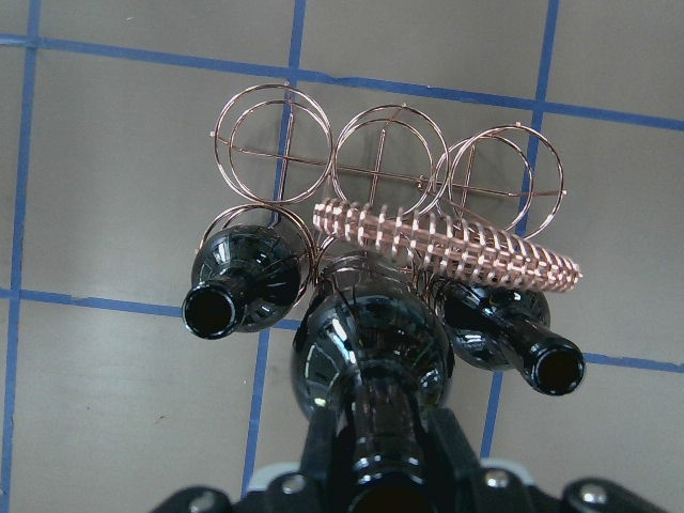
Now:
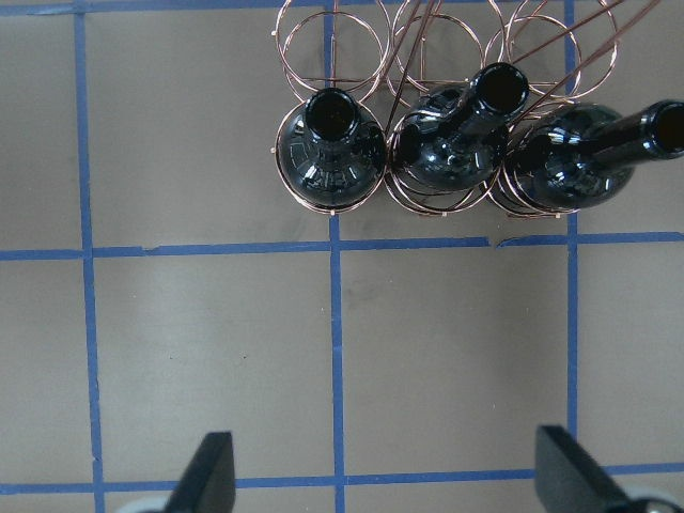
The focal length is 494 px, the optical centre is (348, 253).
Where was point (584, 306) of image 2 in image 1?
[503, 414]
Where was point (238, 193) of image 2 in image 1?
[175, 257]
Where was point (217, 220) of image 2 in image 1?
[150, 280]
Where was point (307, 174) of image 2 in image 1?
hidden
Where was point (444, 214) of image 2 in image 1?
hidden
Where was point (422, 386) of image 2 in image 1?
hidden
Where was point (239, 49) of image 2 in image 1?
[195, 111]
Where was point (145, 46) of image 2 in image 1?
[97, 93]
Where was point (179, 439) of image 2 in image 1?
[87, 486]
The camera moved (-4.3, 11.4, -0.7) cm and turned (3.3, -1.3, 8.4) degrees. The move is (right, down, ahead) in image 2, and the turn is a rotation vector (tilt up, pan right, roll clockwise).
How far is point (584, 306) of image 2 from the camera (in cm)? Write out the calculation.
Match in image 1: (503, 414)
Lens distortion: small
Without the rotation = (503, 414) rotated by (-3.3, 1.3, -8.4) degrees = (543, 421)
Parallax in y = 421 - 306 = 115 px
Pixels from centre = 421 - 253 = 168 px
Depth = (focal length * move down - pixels from centre * move ahead) / parallax = (494 * 11.4 - 168 * (-0.7)) / 115 = (5631.6 - (-117.6)) / 115 = 5749.2 / 115 = 50.0 cm
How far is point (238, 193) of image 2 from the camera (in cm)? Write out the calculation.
Match in image 1: (175, 257)
Lens distortion: small
Without the rotation = (175, 257) rotated by (-3.3, 1.3, -8.4) degrees = (191, 310)
Parallax in y = 310 - 193 = 117 px
Pixels from centre = 310 - 253 = 57 px
Depth = (focal length * move down - pixels from centre * move ahead) / parallax = (494 * 11.4 - 57 * (-0.7)) / 117 = (5631.6 - (-39.9)) / 117 = 5671.5 / 117 = 48.5 cm
